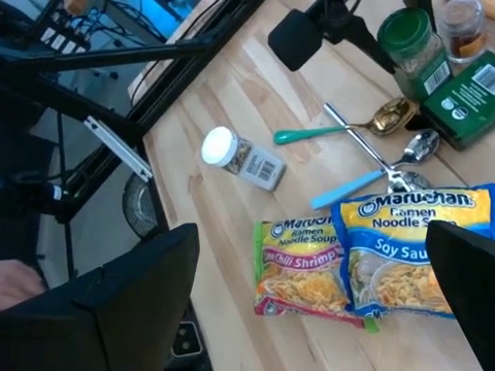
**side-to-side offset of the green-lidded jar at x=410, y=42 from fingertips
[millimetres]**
Right 91 millimeters

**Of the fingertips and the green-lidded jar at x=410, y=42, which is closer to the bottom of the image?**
The fingertips

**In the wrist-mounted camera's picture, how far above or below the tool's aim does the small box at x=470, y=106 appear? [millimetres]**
Up 13 millimeters

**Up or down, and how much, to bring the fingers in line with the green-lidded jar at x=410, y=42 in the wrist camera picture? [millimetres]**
Up 68 millimeters

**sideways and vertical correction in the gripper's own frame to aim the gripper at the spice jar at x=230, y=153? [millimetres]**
Left 75 millimeters, down 42 millimeters

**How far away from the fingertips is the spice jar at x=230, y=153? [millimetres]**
About 273 millimeters

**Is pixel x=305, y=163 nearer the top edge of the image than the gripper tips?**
Yes

